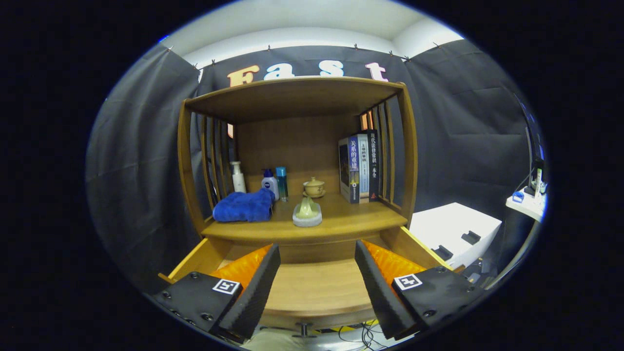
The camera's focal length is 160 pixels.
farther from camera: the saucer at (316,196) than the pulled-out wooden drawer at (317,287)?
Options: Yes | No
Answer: Yes
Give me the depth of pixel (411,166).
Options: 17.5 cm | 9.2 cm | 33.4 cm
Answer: 33.4 cm
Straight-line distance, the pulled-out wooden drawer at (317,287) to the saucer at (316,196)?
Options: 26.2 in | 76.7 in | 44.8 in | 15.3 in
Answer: 15.3 in
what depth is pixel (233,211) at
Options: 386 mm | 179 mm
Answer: 386 mm
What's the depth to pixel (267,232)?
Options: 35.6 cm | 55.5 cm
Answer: 35.6 cm
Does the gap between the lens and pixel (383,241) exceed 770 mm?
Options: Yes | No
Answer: No
